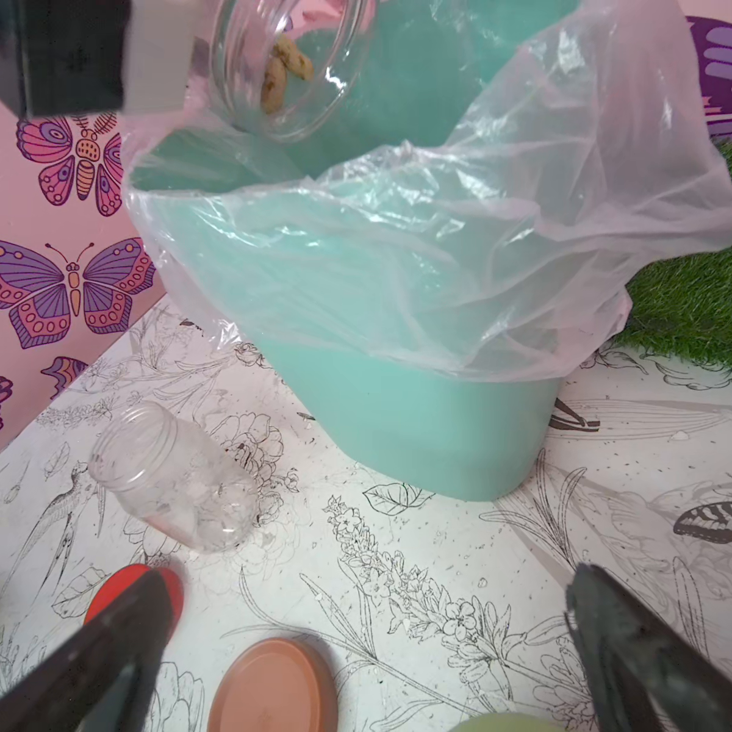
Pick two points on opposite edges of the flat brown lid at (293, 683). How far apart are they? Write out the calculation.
Physical size ≈ 7.9 cm
Endpoints: (220, 683), (337, 683)
Apparent size = 337 - 220 = 117 px
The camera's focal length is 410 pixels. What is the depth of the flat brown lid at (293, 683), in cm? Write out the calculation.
Distance from the camera = focal length × physical size / apparent size = 410 × 7.9 / 117 = 27.7 cm
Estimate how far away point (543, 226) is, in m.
0.119
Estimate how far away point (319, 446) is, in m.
0.396
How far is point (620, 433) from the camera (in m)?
0.313
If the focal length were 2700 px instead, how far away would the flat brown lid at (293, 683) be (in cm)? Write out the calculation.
Distance from the camera = focal length × physical size / apparent size = 2700 × 7.9 / 117 = 182.3 cm
